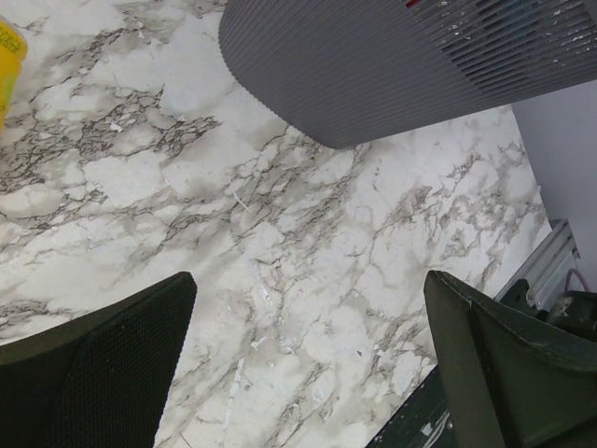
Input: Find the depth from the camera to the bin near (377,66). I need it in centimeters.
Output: 29.9
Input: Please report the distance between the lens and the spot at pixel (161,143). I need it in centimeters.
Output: 35.6
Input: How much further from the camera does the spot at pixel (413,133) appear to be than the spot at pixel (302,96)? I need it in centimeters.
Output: 16.8
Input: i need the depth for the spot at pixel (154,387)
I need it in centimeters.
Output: 11.8
